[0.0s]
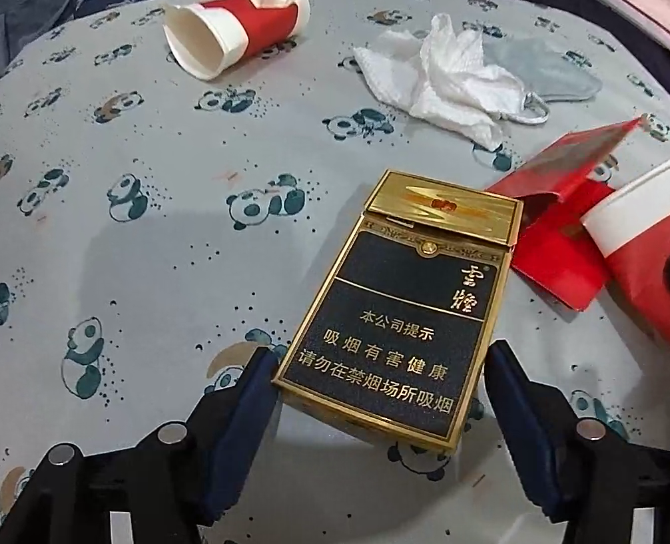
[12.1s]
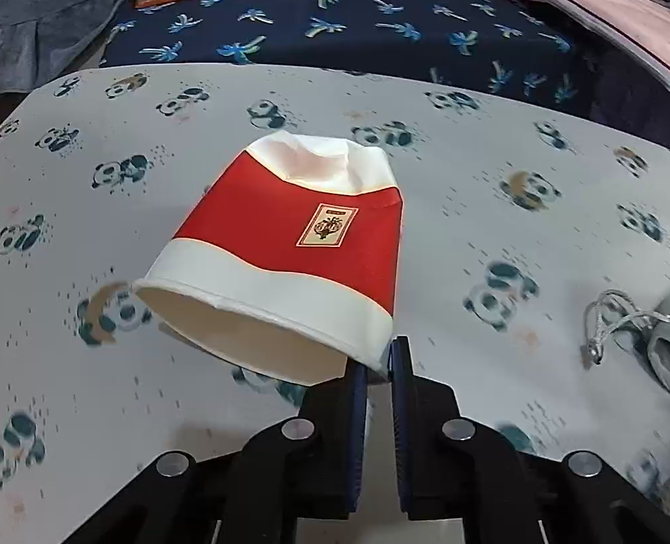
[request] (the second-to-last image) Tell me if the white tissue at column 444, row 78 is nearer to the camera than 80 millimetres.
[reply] No.
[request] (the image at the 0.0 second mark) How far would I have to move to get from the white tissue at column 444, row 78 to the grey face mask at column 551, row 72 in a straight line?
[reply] 120 millimetres.
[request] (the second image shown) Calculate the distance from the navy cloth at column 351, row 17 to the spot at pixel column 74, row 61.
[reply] 485 millimetres.
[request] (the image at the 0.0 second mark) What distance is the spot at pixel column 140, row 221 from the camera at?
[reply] 174 millimetres.
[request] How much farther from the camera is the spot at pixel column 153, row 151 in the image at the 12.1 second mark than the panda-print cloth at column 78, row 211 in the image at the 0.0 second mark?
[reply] 38 millimetres.
